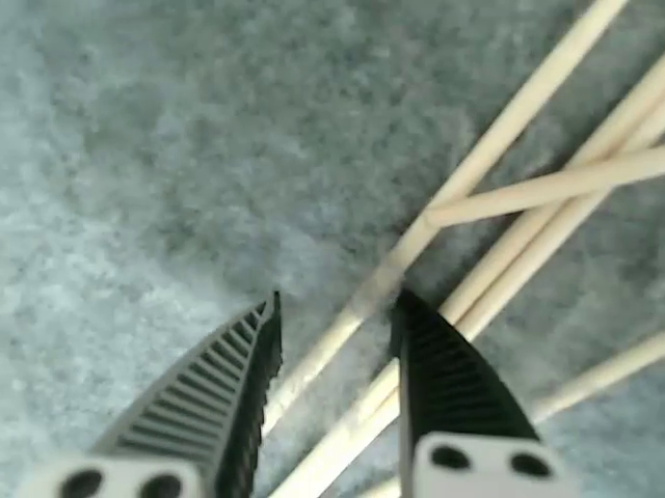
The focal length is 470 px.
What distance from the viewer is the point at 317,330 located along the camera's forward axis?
5.68 inches

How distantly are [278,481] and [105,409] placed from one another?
0.211 feet

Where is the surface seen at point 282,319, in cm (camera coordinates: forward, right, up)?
(14.2, -1.2, -2.2)

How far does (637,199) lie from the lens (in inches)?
4.56

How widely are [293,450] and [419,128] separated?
0.370 ft

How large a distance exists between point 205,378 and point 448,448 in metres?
0.051

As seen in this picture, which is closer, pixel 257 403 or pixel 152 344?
pixel 257 403

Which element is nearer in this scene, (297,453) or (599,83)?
(599,83)

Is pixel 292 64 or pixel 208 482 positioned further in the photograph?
pixel 292 64

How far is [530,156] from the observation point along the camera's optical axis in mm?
118

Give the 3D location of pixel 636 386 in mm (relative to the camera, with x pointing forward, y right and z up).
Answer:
(143, 95, -43)

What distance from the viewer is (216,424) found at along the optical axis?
0.285 ft

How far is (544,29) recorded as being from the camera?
0.353 ft

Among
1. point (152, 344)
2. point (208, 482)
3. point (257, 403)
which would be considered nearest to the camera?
point (208, 482)

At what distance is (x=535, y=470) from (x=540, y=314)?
68 mm

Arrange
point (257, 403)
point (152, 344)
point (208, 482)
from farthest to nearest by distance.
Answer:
1. point (152, 344)
2. point (257, 403)
3. point (208, 482)

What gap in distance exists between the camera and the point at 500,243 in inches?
4.85

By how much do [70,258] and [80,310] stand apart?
0.056 feet

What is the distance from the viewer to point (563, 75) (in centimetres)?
10.7

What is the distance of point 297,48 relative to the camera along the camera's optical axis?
10.9cm

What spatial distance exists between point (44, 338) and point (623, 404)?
7.03 inches

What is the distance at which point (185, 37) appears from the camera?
0.353 ft

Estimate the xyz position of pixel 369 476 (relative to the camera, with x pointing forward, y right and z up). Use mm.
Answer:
(160, 15, -78)
